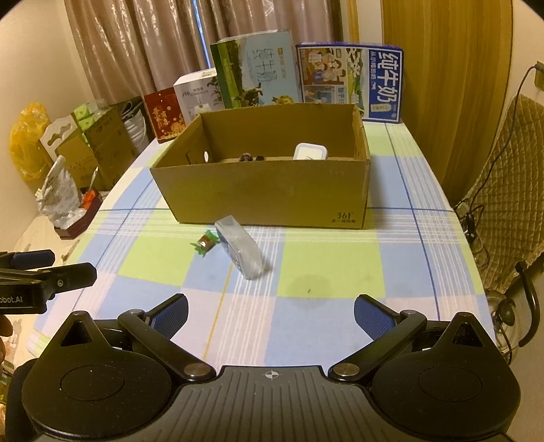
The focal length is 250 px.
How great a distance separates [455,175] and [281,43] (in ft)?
2.68

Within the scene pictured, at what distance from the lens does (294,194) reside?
0.36m

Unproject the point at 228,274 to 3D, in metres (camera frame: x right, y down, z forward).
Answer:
(-0.065, 0.059, 0.378)

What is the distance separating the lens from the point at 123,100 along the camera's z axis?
1519mm

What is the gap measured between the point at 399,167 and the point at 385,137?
0.13 metres

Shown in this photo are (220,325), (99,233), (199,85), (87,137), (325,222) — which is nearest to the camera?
(220,325)

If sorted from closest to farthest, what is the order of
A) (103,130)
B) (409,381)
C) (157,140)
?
1. (409,381)
2. (157,140)
3. (103,130)

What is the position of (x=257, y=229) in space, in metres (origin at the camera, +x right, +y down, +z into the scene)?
(-0.023, -0.010, 0.432)

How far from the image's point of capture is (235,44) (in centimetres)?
49.6

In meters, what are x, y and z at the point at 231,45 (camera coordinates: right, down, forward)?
(-0.100, -0.471, 0.499)

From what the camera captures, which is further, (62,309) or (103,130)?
(103,130)

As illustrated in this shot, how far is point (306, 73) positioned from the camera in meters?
0.58

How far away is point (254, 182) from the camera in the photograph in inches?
14.14

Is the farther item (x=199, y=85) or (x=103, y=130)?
(x=103, y=130)

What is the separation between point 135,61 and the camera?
1228mm

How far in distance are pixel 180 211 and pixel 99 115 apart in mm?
1279

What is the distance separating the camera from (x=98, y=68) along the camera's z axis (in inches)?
51.10

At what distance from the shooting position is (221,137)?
0.55 m

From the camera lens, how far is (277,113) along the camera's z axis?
0.48m

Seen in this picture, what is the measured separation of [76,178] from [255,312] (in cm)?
135.1

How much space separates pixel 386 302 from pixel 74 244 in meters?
1.23

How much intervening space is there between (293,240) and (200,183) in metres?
0.17
